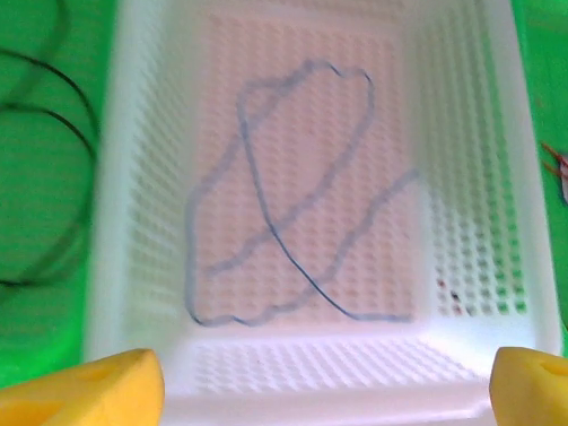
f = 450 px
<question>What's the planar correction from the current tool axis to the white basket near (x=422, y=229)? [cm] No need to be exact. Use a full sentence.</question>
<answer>In the end effector's frame, pointing the fingers straight at the white basket near (x=422, y=229) calls for a shift of 8 cm right and 11 cm down.</answer>
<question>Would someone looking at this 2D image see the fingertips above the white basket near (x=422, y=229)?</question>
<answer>No.</answer>
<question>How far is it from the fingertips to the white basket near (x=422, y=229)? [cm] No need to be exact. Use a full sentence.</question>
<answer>The white basket lies roughly 29 cm from the fingertips.</answer>
